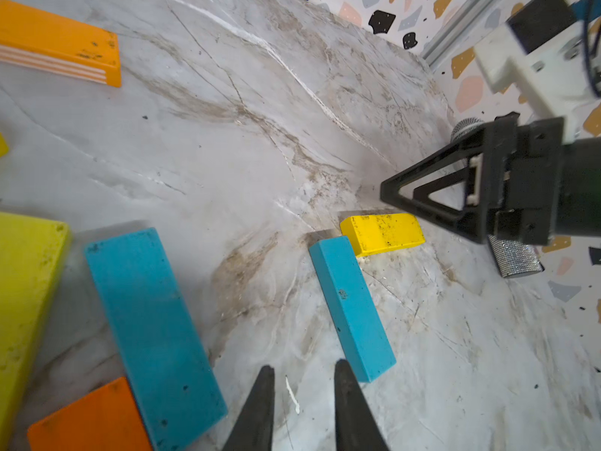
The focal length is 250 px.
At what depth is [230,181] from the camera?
172 mm

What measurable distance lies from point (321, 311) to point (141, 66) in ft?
0.65

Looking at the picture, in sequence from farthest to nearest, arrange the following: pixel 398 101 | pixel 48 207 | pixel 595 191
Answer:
1. pixel 398 101
2. pixel 595 191
3. pixel 48 207

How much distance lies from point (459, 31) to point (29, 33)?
0.65 metres

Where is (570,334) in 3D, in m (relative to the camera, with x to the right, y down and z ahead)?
(0.399, 0.150, 0.375)

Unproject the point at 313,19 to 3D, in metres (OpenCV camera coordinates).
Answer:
(0.017, -0.246, 0.332)

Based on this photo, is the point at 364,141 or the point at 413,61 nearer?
the point at 364,141

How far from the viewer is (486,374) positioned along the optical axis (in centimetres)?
23.3

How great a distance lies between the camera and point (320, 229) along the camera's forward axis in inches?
7.76

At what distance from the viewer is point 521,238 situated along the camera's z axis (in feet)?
0.46

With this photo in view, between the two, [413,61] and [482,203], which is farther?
[413,61]

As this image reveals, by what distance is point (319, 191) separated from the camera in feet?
0.70

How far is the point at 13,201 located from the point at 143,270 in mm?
64

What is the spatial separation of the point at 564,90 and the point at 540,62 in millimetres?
21

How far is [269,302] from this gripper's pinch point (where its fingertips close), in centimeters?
6.3

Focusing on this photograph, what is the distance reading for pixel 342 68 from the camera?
319mm

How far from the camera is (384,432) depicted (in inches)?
6.18

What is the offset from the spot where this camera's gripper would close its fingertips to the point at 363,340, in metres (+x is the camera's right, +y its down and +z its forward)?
(0.041, 0.015, 0.065)

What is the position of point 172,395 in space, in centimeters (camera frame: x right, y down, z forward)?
(-5.4, 6.7, 10.4)

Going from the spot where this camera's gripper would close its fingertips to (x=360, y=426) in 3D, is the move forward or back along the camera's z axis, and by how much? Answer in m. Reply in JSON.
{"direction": "back", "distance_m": 0.028}

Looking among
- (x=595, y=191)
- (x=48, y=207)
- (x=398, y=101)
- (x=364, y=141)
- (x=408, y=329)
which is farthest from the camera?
(x=398, y=101)

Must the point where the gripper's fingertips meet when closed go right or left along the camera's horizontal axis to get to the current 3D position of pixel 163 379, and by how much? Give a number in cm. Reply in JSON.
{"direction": "left", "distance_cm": 5.7}

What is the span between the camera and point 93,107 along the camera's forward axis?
145 millimetres

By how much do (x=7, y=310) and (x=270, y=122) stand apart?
18.6 cm

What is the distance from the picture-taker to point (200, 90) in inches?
7.46

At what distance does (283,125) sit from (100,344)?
0.616ft
